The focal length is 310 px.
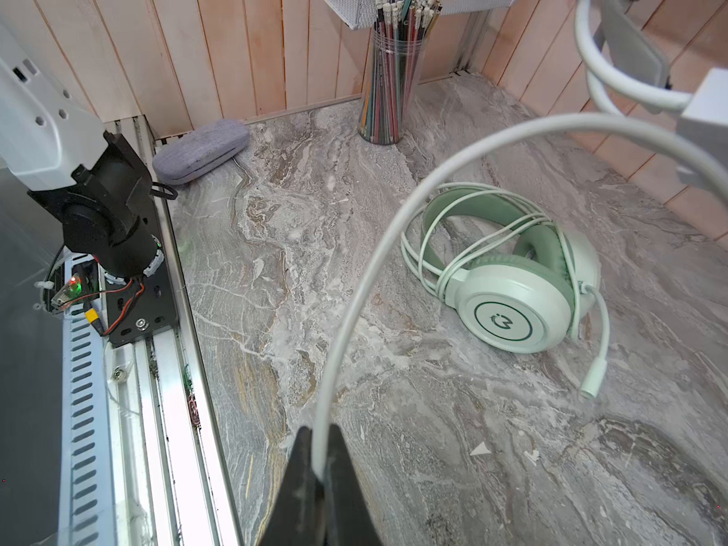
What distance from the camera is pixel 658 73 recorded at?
0.154 metres

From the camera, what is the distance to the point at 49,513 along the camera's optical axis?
0.713 feet

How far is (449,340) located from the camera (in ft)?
1.200

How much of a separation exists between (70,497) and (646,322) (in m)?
0.625

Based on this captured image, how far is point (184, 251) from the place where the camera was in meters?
0.367

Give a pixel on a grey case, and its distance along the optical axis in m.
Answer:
[199,149], 0.419 m

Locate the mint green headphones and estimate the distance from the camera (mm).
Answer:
[511,307], 311 mm

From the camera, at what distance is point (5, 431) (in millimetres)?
236

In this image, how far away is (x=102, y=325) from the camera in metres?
0.298

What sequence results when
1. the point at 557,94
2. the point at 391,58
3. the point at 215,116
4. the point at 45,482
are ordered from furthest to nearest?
the point at 557,94, the point at 215,116, the point at 391,58, the point at 45,482

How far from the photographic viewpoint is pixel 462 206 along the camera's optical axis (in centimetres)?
44.3

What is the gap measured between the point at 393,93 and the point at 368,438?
1.480 feet

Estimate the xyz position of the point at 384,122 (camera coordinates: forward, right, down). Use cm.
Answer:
(51.5, 3.0, -23.6)

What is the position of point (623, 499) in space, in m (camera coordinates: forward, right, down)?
(0.315, 0.224, 0.187)

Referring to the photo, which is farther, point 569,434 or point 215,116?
point 215,116

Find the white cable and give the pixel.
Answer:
[373,264]

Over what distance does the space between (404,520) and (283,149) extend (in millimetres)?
487

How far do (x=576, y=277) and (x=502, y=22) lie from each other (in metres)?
0.641

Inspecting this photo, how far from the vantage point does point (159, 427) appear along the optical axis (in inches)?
10.47
